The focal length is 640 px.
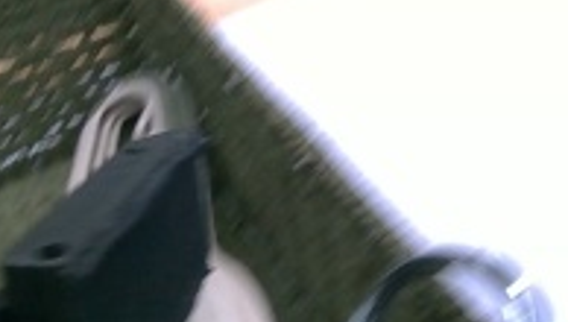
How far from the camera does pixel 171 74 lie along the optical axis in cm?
32.6

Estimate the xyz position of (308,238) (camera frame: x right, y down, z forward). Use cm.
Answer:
(1.0, 3.0, 24.7)

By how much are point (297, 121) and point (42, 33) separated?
0.600 feet

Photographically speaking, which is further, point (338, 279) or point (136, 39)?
point (136, 39)

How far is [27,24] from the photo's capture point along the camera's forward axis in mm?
327

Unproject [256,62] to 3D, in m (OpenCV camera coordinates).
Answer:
(-0.017, -0.065, 0.427)

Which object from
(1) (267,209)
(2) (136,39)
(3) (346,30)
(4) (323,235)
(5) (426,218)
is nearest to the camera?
(4) (323,235)

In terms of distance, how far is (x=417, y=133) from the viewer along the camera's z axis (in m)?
0.365

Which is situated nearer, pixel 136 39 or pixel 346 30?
pixel 136 39

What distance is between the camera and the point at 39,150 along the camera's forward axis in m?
0.372

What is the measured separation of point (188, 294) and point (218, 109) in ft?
0.612

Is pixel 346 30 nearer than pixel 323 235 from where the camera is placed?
No

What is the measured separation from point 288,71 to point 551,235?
0.196m

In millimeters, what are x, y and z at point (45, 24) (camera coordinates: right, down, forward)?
(-116, -68, 332)

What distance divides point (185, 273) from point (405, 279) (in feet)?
0.307

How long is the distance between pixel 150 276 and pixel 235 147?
0.200m

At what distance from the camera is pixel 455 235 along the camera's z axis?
0.313 meters

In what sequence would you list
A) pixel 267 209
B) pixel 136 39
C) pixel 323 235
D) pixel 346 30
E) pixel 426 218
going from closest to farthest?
pixel 323 235, pixel 267 209, pixel 426 218, pixel 136 39, pixel 346 30

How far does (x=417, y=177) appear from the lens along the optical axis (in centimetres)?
34.2

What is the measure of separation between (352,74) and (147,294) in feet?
1.114

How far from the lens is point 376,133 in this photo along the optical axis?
1.211 feet

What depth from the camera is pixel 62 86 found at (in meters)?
0.356

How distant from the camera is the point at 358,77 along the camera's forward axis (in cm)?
40.6
